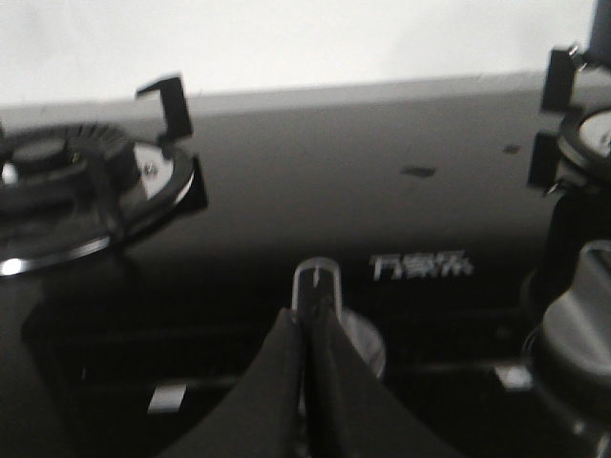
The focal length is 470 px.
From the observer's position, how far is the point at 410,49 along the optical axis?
1.711 feet

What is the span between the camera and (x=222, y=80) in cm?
53.3

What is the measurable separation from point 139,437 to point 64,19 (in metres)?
0.476

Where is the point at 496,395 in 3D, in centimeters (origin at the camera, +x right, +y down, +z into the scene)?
(6.7, 6.5, 16.7)

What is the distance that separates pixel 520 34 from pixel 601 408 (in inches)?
18.24

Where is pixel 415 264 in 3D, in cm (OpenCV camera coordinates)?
(5.5, 2.8, 23.6)

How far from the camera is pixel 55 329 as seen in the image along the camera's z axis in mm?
211

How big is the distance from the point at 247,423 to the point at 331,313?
0.145 feet

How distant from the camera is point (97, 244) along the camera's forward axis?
0.261 meters

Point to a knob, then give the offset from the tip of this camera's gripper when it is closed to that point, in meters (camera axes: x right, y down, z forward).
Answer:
(315, 281), offset (0.004, -0.008, 0.047)

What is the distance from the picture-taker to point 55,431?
0.166 m

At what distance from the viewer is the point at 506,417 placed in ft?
0.522

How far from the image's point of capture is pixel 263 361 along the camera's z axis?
85mm

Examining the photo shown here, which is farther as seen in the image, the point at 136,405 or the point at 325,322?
the point at 136,405

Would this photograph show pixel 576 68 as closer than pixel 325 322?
No

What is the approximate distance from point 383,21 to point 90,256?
1.281 ft

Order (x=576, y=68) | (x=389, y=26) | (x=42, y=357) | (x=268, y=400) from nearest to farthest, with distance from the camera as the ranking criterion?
1. (x=268, y=400)
2. (x=42, y=357)
3. (x=576, y=68)
4. (x=389, y=26)

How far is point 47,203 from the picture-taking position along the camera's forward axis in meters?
0.274
